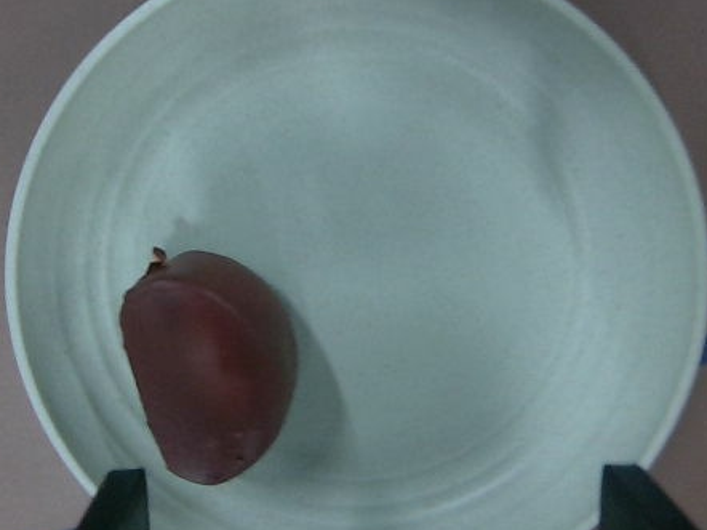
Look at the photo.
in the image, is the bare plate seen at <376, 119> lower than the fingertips No
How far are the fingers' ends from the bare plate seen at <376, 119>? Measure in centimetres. Around 10.8 centimetres
